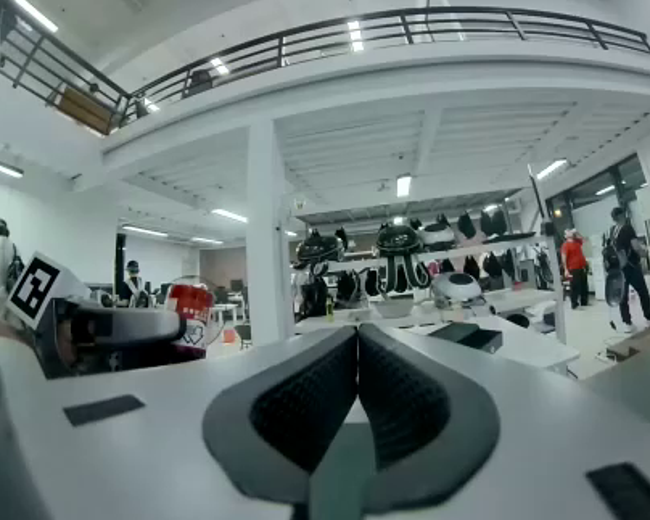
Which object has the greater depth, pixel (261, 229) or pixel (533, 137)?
pixel (533, 137)

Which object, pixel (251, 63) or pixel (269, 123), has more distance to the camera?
pixel (251, 63)

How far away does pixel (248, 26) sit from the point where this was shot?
2.82 m

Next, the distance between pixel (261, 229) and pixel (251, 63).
1.94 m

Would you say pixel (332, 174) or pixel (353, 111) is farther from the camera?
pixel (332, 174)

